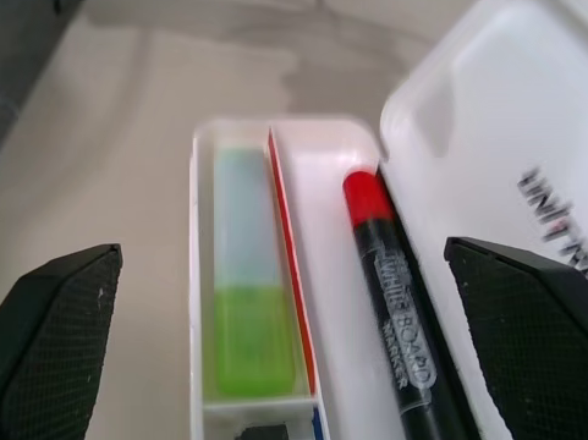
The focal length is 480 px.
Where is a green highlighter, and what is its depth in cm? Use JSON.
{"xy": [254, 341], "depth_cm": 16.4}
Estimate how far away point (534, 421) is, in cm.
7.2
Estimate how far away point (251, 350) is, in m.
0.162
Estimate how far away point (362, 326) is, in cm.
19.3
